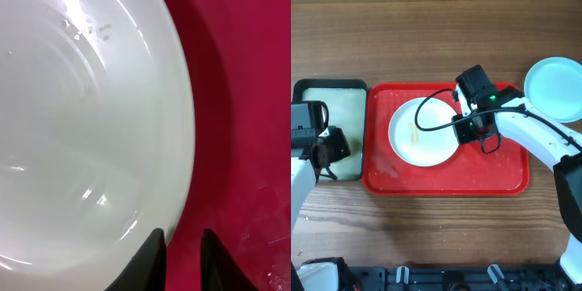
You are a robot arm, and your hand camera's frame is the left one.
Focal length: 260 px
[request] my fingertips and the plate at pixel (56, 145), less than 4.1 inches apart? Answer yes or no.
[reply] Yes
